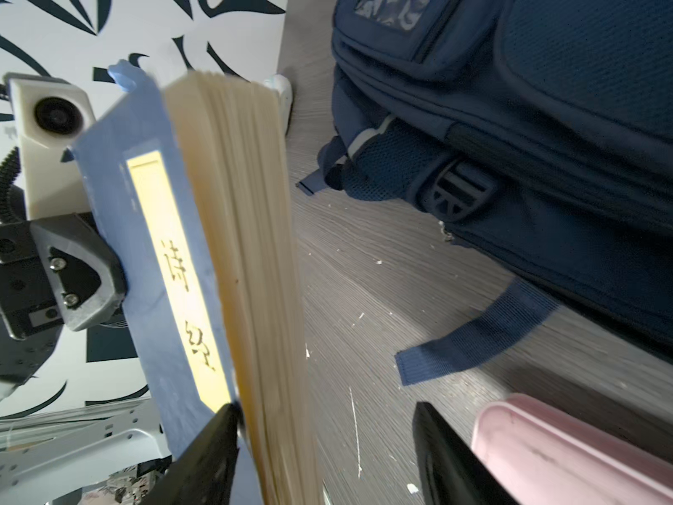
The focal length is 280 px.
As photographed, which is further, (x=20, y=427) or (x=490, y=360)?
(x=20, y=427)

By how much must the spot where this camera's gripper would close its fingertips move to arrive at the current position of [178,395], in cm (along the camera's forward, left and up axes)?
(3.3, 6.9, -1.0)

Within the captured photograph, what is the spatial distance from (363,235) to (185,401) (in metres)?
0.217

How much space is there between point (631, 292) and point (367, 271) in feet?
0.665

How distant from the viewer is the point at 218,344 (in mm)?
86

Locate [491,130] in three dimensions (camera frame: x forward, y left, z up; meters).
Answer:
(0.142, -0.076, 0.056)

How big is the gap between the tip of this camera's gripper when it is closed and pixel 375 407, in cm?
19.9

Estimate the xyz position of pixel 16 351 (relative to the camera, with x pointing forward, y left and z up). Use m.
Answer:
(0.174, 0.205, -0.059)

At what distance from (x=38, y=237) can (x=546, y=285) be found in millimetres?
265

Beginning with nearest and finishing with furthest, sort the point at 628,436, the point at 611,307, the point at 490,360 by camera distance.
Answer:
the point at 611,307 < the point at 628,436 < the point at 490,360

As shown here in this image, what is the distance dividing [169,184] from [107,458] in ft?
1.522

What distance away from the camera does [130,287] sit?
0.135 metres

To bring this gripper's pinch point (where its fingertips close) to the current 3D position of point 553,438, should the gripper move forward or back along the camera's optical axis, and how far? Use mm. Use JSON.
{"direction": "forward", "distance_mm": 40}

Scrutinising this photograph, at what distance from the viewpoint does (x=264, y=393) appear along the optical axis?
88 millimetres

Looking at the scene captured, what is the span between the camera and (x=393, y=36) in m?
0.203

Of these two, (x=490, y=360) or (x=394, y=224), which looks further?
(x=394, y=224)

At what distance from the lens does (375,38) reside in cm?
21.8

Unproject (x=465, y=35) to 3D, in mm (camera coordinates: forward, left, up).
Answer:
(156, -70, 110)

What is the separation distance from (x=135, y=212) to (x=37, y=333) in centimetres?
13.5

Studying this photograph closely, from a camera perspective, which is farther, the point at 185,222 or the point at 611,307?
the point at 611,307

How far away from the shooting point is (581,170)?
0.113 meters

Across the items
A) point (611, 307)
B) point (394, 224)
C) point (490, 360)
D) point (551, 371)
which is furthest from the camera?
point (394, 224)

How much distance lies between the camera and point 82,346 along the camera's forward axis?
0.585 metres

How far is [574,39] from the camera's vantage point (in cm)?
10.9

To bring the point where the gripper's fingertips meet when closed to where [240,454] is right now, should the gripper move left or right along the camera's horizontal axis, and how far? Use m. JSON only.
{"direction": "left", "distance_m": 0.028}

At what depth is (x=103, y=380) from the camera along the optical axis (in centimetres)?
62.6
